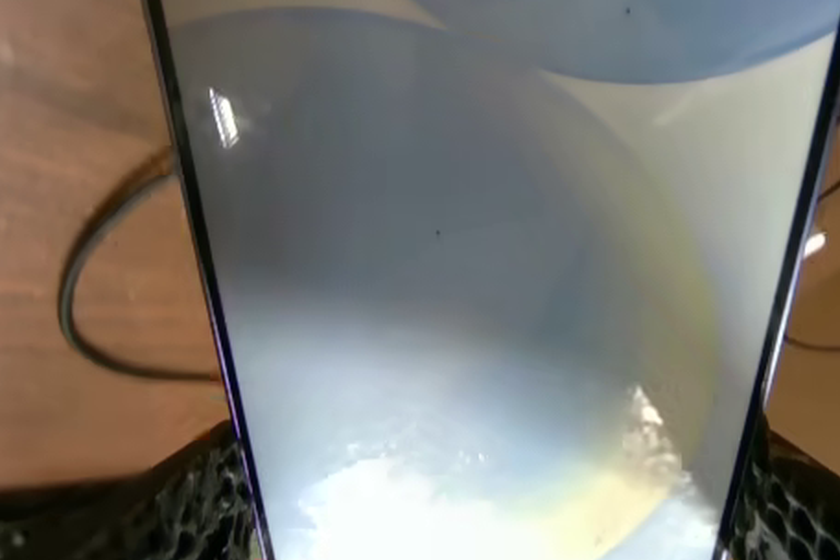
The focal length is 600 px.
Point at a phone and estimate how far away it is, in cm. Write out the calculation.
Position in the image: (501, 96)
Endpoints: (196, 241), (802, 241)
Span in pixels = 802 − 196 = 606 px
Actual span ≈ 7.5 cm
Depth = focal length × actual span ÷ span in pixels = 600 × 7.5 ÷ 606 = 7.4 cm
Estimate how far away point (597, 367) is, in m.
0.082
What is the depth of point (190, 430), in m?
0.387
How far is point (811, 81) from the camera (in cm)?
6.6
